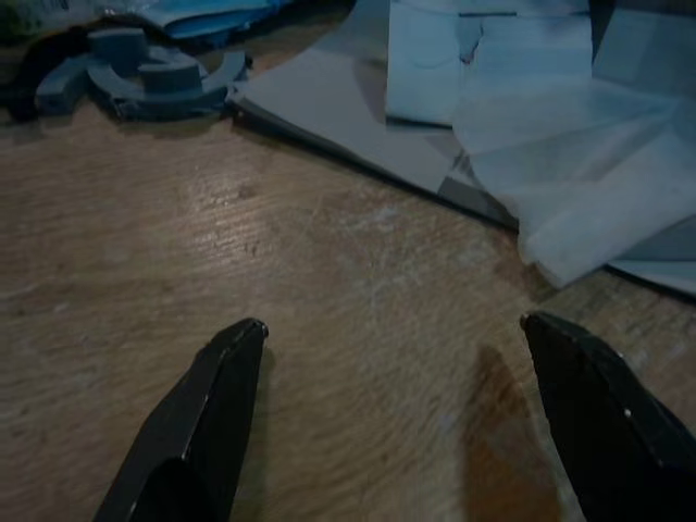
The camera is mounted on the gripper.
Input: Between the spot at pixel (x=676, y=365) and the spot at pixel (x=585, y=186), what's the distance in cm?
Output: 6.7 centimeters
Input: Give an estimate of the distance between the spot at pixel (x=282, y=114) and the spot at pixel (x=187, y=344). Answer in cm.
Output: 10.1 centimeters
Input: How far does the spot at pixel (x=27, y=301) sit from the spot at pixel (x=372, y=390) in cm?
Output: 9.8 centimeters
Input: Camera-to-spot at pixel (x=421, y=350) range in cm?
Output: 12.5 centimeters
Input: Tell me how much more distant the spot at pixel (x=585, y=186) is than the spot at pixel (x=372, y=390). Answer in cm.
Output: 4.5 centimeters
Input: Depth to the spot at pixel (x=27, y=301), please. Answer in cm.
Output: 12.3 centimeters
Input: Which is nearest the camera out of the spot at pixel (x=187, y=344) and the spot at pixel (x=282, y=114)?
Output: the spot at pixel (x=187, y=344)
